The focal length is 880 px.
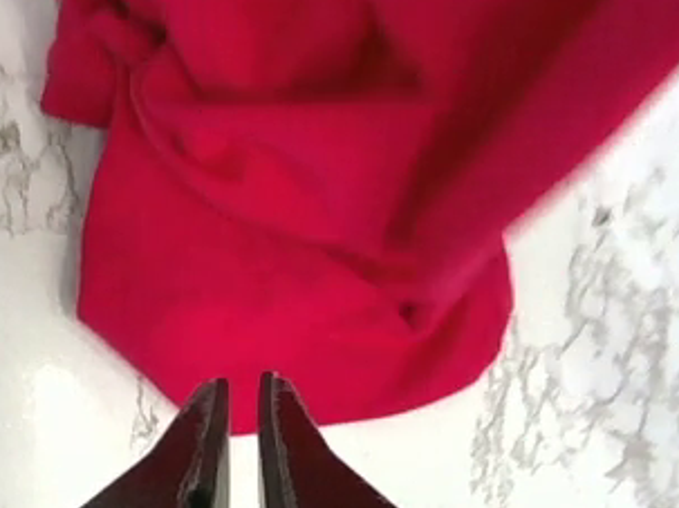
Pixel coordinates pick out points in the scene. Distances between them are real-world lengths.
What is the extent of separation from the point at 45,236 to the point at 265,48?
9.3 cm

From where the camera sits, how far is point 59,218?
27.9 centimetres

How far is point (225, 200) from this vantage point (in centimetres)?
26.8

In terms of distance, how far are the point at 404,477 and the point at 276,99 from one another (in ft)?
0.537

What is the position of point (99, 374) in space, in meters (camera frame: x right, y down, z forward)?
(-0.079, 0.040, 0.281)

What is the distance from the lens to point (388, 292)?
299mm

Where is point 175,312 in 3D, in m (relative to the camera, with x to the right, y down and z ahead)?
(-0.053, 0.019, 0.280)

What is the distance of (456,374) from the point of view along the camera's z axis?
0.344m

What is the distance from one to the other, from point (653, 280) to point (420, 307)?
183 millimetres

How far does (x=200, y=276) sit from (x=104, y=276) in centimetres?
3.1

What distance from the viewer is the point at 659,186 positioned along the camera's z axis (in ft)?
1.488

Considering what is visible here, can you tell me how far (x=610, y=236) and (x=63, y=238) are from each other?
0.263 m

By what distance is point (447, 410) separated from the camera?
1.187ft

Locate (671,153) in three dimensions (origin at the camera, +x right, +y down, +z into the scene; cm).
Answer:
(16.5, -5.0, 46.1)

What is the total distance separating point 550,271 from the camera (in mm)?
404

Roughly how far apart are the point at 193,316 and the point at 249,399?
0.121 feet

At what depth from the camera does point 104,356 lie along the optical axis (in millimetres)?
283

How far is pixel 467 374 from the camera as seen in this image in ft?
1.139

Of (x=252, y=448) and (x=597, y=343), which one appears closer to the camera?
(x=252, y=448)
